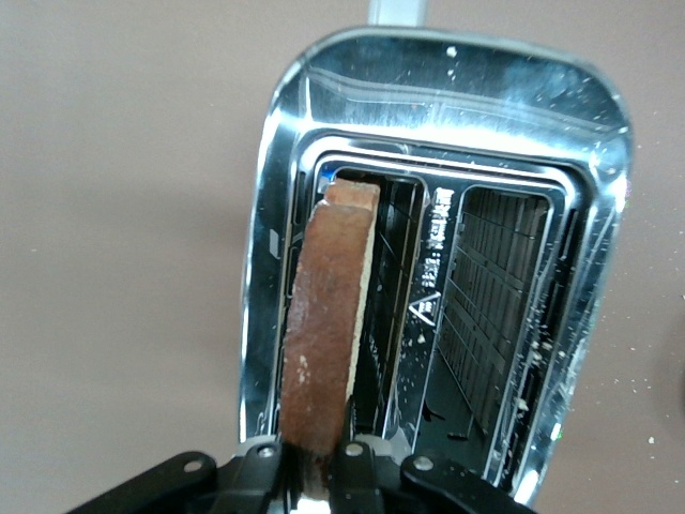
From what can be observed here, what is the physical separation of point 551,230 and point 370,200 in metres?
0.079

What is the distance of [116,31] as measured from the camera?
0.313 meters

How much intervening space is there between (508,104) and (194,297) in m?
0.300

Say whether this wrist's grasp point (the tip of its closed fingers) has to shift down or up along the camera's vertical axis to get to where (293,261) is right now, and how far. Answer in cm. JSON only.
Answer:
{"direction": "up", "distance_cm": 6.2}

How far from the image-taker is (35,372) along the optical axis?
380mm

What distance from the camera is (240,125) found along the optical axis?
1.081 ft

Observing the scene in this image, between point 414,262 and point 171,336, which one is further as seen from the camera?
point 171,336

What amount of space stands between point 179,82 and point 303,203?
22.7cm

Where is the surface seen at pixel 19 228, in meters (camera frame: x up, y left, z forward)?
(0.028, 0.277, 0.348)

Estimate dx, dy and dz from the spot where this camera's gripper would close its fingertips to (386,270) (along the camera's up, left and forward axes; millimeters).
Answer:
(58, -29, 27)

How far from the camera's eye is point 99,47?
1.037 feet

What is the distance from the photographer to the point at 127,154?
0.335m

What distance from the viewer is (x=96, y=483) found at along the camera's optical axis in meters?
0.410

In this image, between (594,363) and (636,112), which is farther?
(594,363)

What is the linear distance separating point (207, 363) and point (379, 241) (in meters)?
0.255

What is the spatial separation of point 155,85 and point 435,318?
0.288m

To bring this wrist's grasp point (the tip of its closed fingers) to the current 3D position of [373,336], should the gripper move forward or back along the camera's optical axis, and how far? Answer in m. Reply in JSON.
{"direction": "forward", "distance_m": 0.034}

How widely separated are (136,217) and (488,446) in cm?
31.3

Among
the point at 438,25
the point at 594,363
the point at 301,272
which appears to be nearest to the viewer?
the point at 301,272

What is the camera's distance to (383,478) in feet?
0.364

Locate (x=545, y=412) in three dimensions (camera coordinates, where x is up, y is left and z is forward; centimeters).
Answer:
(-6.8, -9.0, 18.6)

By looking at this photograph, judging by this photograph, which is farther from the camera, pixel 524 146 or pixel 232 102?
pixel 232 102

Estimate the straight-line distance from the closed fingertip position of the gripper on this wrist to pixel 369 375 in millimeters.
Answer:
41

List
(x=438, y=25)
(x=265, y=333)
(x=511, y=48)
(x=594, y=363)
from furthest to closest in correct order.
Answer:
1. (x=594, y=363)
2. (x=438, y=25)
3. (x=265, y=333)
4. (x=511, y=48)

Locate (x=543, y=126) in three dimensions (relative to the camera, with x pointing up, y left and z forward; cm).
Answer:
(5.1, -7.4, 15.5)

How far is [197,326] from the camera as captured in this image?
370mm

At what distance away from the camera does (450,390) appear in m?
0.258
